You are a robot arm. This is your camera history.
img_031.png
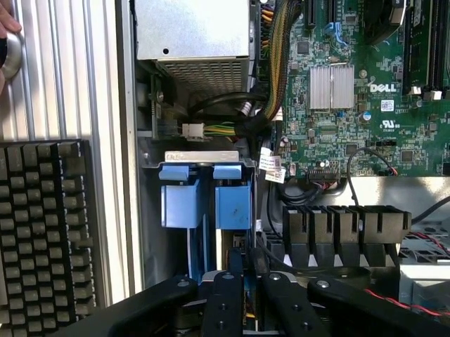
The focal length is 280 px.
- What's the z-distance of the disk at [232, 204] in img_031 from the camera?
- 6.6 inches
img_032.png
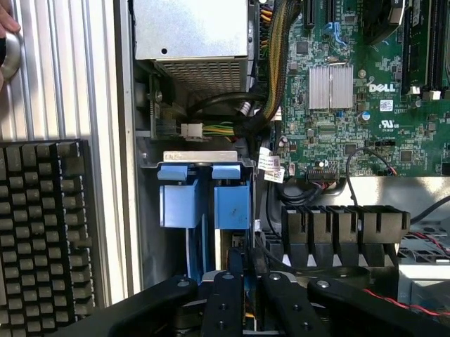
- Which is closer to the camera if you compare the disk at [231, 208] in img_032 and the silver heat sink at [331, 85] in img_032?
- The disk
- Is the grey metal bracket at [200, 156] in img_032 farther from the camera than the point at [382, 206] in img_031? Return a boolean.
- False
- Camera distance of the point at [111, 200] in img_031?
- 13.5 inches
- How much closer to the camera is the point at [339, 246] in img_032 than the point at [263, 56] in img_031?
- 1.9 inches
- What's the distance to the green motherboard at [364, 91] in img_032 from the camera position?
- 11.3 inches
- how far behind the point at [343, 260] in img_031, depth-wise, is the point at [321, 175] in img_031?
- 2.8 inches
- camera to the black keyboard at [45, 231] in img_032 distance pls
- 12.3 inches
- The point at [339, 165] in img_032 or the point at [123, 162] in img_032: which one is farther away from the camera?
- The point at [339, 165] in img_032
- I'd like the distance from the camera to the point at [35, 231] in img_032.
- 12.4 inches
